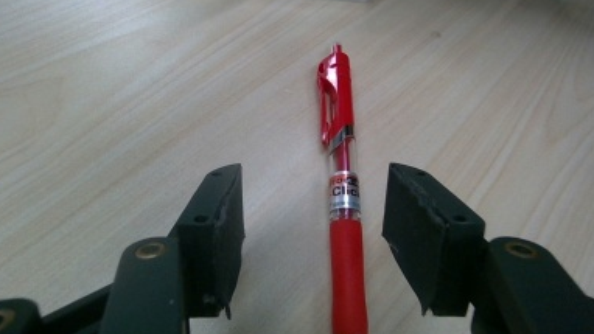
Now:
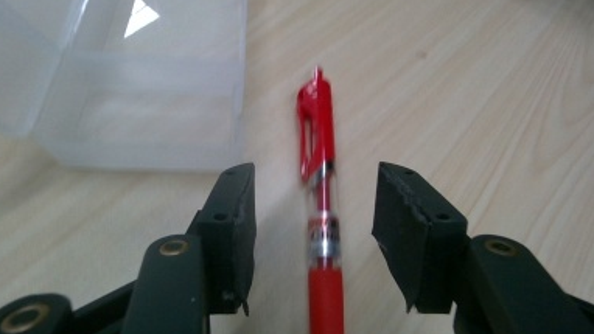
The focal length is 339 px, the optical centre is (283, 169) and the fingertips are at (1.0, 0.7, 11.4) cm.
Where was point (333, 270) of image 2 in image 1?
[353, 220]
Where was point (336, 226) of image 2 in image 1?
[356, 184]
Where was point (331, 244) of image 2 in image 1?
[352, 199]
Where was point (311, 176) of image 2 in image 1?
[331, 141]
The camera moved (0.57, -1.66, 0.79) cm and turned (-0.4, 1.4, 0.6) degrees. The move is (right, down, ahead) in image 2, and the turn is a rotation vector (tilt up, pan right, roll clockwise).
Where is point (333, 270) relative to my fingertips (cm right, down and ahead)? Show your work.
In image 1: (353, 220)
Lens distortion: small
Without the rotation = (353, 220) rotated by (0.4, -1.4, -0.6) degrees = (345, 217)
Disparity in y = 217 - 270 = -53 px
Pixels from centre = 217 - 169 = 48 px
Depth = (focal length × move down - pixels from centre × move ahead) / disparity = (339 × (-1.66) - 48 × 0.79) / (-53) = (-562.74 - 37.92) / (-53) = -600.66 / (-53) = 11.3 cm
Right of the camera = (x - centre x) × depth / focal length = (333 - 283) × 11.3 / 339 = 1.7 cm
Down from the camera = (y - centre y) × depth / focal length = (270 - 169) × 11.3 / 339 = 3.4 cm
Offset = (right, down, depth) - fingertips = (1.7, 3.4, 11.3) - (1.0, 0.7, 11.4) = (0.7, 2.7, -0.1) cm
Between the fingers? no
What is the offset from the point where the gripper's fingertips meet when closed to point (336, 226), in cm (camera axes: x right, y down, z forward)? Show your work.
In image 1: (356, 184)
Lens distortion: small
Without the rotation = (356, 184) rotated by (0.4, -1.4, -0.6) degrees = (347, 181)
Disparity in y = 181 - 226 = -45 px
Pixels from centre = 181 - 169 = 12 px
Depth = (focal length × move down - pixels from centre × move ahead) / disparity = (339 × (-1.66) - 12 × 0.79) / (-45) = (-562.74 - 9.48) / (-45) = -572.22 / (-45) = 12.7 cm
Right of the camera = (x - centre x) × depth / focal length = (336 - 283) × 12.7 / 339 = 2.0 cm
Down from the camera = (y - centre y) × depth / focal length = (226 - 169) × 12.7 / 339 = 2.1 cm
Offset = (right, down, depth) - fingertips = (2.0, 2.1, 12.7) - (1.0, 0.7, 11.4) = (1.0, 1.4, 1.3) cm
Between the fingers? maybe
